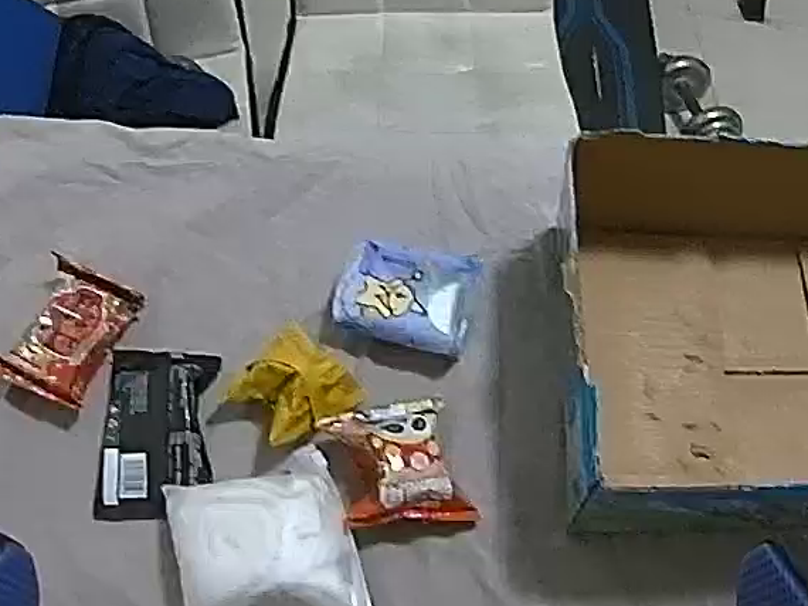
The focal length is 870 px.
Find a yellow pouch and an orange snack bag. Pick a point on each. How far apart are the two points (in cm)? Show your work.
Yellow pouch: at (295, 386), depth: about 56.7 cm
Orange snack bag: at (406, 464), depth: about 53.3 cm
Offset across the image: about 8.4 cm
Depth offset = 56.7 - 53.3 = 3.4 cm
Straight-line distance = sqrt(offset across the image^2 + depth offset^2) = sqrt(8.4^2 + 3.4^2) = 9.1 cm
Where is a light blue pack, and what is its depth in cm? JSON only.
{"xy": [408, 297], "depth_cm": 61.3}
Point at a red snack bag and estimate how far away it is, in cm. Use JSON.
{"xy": [68, 332], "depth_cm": 60.6}
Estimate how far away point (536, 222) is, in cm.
68.0
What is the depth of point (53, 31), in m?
1.098
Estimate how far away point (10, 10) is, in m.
1.027
